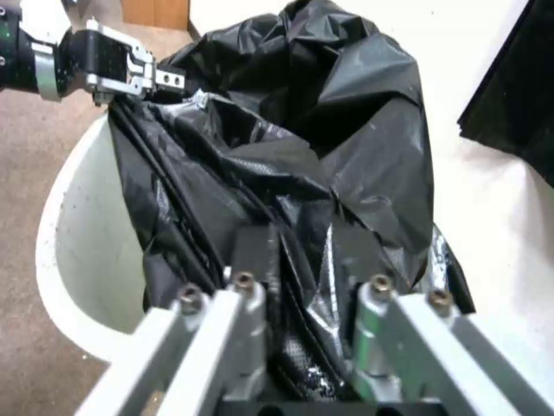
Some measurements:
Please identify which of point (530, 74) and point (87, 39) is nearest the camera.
point (87, 39)
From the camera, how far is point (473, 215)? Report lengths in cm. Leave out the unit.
43.4
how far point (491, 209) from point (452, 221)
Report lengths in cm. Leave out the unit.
5.8
